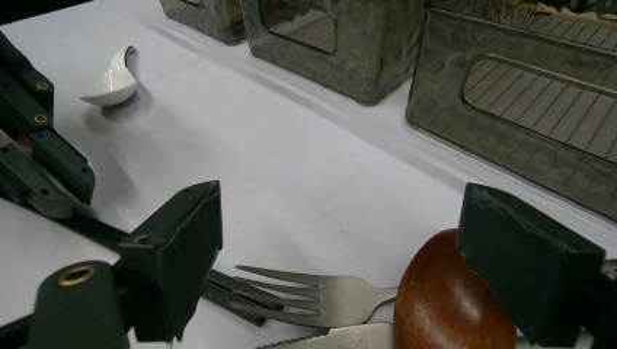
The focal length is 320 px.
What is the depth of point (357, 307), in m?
0.138
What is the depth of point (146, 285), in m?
0.061
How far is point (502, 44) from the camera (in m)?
0.149
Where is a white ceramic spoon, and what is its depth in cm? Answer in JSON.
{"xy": [114, 87], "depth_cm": 26.6}
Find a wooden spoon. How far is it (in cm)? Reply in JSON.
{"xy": [450, 316], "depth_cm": 11.3}
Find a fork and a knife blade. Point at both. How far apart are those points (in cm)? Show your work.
Fork: pixel (335, 301), depth: about 14.0 cm
Knife blade: pixel (361, 332), depth: about 13.0 cm
Difference across the image: about 1.3 cm
Depth difference = 14.0 - 13.0 = 1.0 cm
Distance = sqrt(difference across the image^2 + depth difference^2) = sqrt(1.3^2 + 1.0^2) = 1.6 cm
